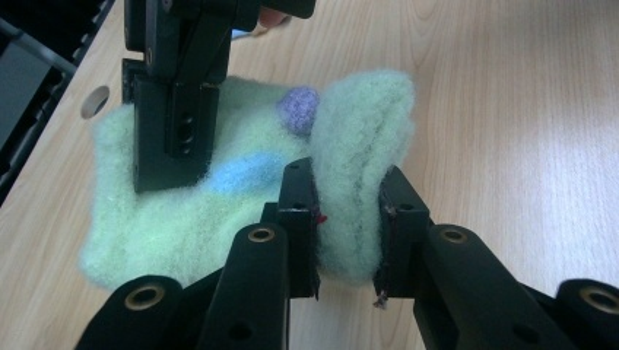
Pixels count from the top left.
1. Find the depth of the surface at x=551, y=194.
170 millimetres
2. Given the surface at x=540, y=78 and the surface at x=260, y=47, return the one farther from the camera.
The surface at x=260, y=47
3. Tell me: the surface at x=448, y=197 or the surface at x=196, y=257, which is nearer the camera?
The surface at x=196, y=257
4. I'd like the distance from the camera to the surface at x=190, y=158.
94 millimetres
